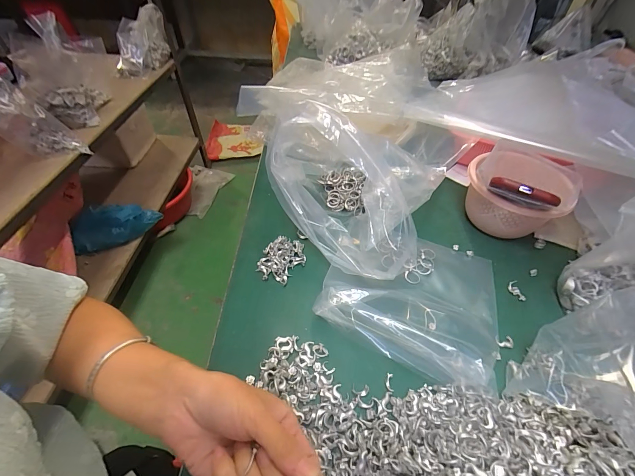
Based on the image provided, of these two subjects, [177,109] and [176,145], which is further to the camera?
[177,109]

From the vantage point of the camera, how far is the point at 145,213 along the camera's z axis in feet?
3.571

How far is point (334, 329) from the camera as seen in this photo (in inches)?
14.57

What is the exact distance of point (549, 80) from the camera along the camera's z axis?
1.866 feet

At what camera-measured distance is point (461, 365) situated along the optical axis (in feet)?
1.022

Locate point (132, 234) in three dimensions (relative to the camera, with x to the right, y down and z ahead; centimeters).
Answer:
(-66.6, -1.3, 108.0)

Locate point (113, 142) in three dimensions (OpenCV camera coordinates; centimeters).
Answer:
(-91.1, -42.6, 134.1)

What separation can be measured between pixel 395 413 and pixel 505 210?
31.0 centimetres

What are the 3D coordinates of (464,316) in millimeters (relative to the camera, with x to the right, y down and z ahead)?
(181, 97, 369)

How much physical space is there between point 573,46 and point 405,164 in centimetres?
94.8

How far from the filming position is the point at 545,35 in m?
0.986

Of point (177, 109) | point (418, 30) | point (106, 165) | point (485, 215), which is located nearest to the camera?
point (485, 215)

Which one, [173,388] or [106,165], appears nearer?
[173,388]

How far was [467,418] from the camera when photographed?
0.294 m

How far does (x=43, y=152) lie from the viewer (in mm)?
810

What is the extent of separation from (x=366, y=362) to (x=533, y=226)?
12.77 inches

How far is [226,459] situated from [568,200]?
451mm

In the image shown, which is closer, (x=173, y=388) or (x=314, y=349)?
(x=173, y=388)

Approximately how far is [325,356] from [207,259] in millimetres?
1078

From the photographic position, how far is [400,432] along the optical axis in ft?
0.958

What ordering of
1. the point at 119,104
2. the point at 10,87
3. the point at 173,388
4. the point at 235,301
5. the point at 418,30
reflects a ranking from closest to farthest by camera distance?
1. the point at 173,388
2. the point at 235,301
3. the point at 10,87
4. the point at 418,30
5. the point at 119,104

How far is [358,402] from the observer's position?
0.317 meters

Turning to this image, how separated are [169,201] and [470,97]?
1.210 meters
